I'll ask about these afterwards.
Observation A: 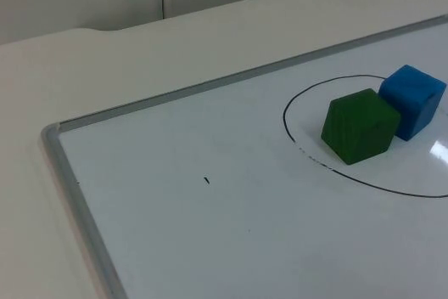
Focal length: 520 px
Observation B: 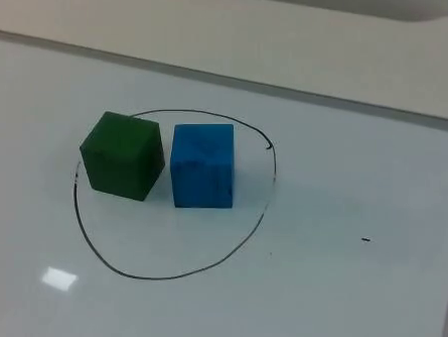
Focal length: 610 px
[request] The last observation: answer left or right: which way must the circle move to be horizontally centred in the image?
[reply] right
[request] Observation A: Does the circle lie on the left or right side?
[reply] right
